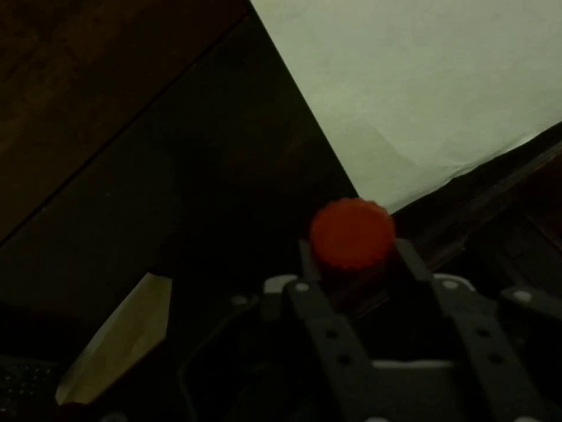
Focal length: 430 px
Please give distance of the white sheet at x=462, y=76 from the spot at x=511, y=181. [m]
0.106 m
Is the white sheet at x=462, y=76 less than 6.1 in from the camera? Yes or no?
No
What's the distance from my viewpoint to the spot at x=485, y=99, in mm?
296 mm
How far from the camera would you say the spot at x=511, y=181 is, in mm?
340 mm
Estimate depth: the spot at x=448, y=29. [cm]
26.5 cm
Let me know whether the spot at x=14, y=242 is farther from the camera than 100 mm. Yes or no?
Yes
